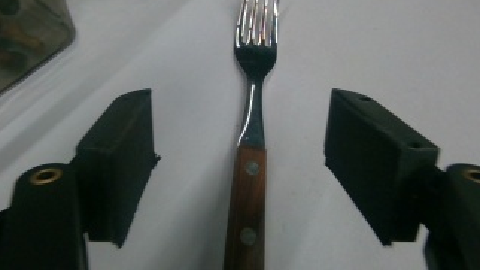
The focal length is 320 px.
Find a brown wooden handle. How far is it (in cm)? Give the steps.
Position in the image: (245, 221)
Edge pixels: (229, 207), (263, 210)
Apparent size = √((263 − 229)² + (210 − 207)²) = 34 px
Actual size ≈ 1.4 cm
Distance = focal length × actual size / apparent size = 320 × 1.4 / 34 = 13.2 cm
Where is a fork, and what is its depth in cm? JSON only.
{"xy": [257, 26], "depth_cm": 19.3}
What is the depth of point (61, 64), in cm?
16.6
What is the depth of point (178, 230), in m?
0.129
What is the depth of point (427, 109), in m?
0.172
